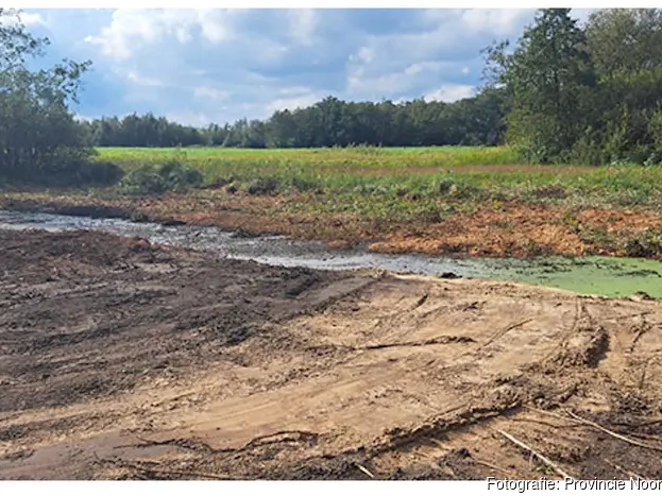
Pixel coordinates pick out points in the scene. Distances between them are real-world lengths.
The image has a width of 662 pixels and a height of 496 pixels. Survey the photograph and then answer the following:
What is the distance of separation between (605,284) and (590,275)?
0.51 m

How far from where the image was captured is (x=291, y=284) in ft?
25.9

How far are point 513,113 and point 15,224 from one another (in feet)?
60.9

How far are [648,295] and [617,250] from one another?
2.97m

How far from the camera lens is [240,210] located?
1693 centimetres

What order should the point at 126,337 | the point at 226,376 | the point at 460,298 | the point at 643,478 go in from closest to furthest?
the point at 643,478 < the point at 226,376 < the point at 126,337 < the point at 460,298

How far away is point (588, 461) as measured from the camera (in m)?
3.70

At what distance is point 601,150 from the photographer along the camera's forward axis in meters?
23.2

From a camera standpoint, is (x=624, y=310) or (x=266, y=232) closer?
(x=624, y=310)

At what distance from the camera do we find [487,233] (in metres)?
12.0

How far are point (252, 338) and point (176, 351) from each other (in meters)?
0.67

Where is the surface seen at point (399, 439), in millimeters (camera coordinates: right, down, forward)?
(401, 1127, 3934)

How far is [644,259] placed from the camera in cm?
984

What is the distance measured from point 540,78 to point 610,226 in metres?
14.0

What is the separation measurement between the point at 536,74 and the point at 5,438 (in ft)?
77.9

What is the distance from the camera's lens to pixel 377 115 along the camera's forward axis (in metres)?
48.9

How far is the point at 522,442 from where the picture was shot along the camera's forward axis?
12.8ft

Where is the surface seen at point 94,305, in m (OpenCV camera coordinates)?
(-2.48, 0.60, 7.05)

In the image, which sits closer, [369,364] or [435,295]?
[369,364]

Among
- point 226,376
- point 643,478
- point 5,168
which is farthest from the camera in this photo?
point 5,168

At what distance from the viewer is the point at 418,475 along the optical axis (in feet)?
11.7

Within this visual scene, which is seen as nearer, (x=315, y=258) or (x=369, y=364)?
(x=369, y=364)

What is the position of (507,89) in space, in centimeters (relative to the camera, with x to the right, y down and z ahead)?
(706, -634, 2653)
